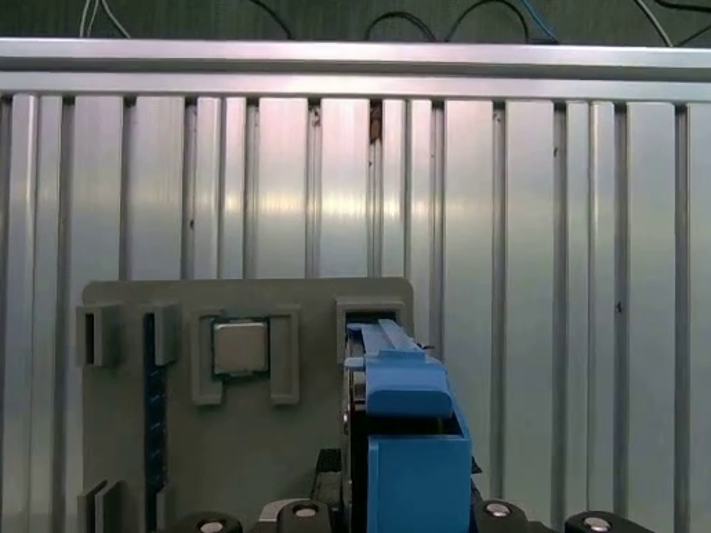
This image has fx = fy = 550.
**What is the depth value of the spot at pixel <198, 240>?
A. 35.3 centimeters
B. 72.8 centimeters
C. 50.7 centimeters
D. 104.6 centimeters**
A

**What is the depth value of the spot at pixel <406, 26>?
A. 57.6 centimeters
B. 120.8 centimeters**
B

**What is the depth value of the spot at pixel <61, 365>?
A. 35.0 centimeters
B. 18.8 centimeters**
A

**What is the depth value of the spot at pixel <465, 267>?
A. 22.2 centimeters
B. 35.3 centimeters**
B

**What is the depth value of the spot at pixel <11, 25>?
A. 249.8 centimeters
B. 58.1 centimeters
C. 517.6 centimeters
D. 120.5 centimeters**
D

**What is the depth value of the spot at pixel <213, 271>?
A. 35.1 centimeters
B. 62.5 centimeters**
A

